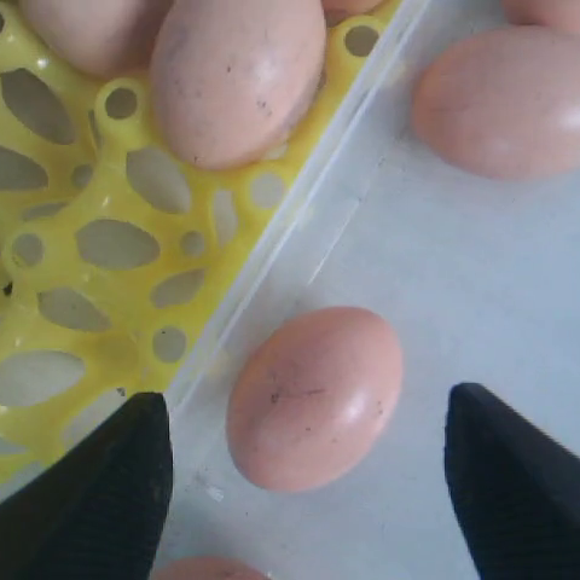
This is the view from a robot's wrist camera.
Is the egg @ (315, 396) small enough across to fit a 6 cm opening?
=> yes
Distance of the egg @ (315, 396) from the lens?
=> ~0.156 m
